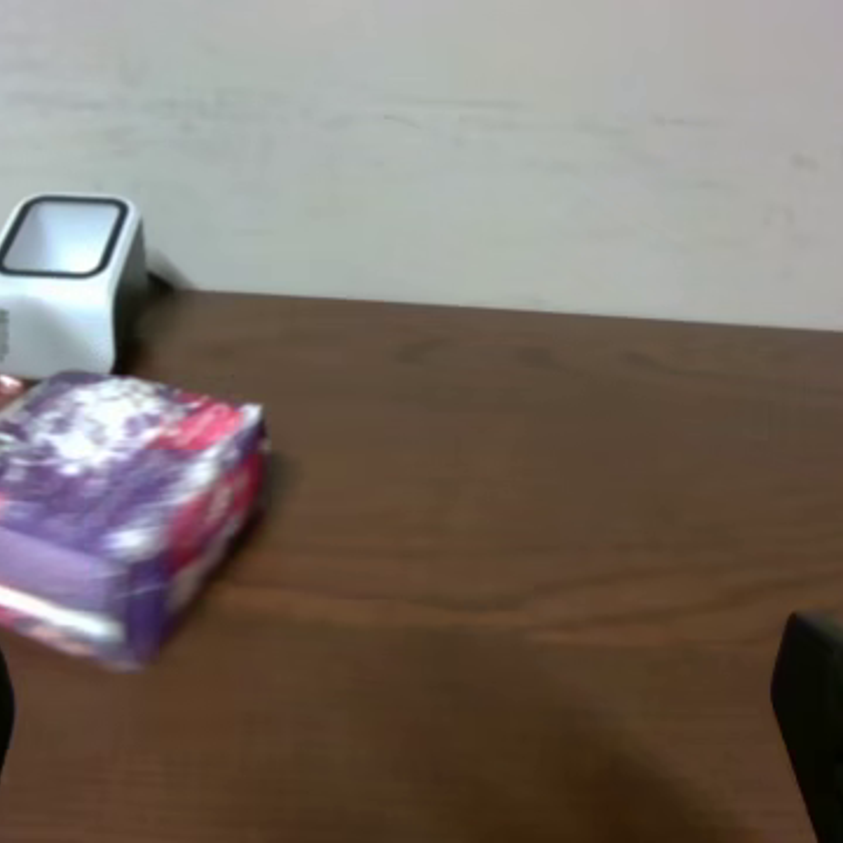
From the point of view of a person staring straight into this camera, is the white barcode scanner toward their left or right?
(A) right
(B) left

(A)

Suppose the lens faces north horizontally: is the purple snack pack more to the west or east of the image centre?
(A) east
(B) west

(B)

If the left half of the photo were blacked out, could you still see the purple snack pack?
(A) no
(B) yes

(A)

